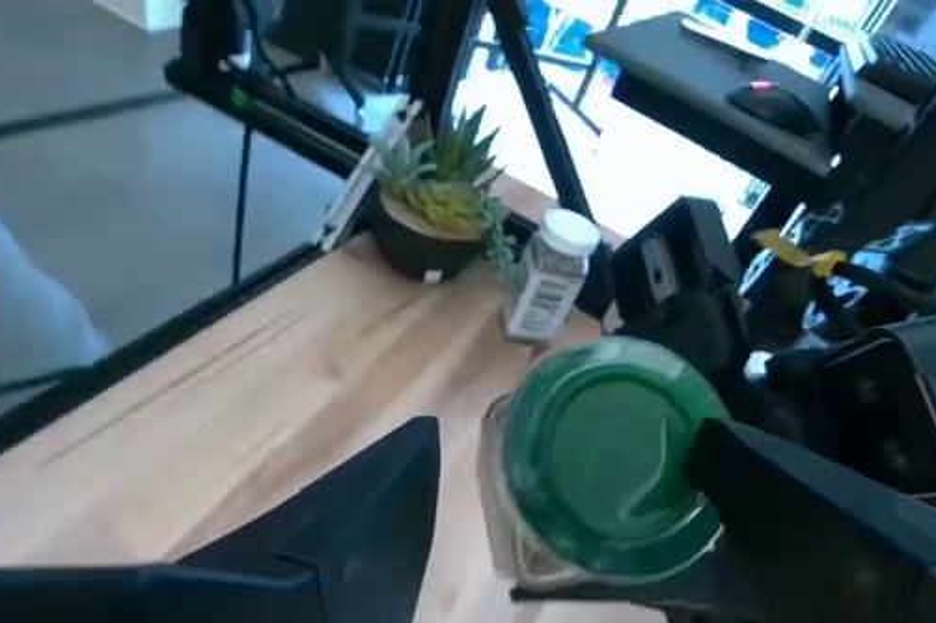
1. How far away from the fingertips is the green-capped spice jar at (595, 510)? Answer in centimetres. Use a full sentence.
The gap from the gripper tips to the green-capped spice jar at (595, 510) is around 1.4 centimetres.
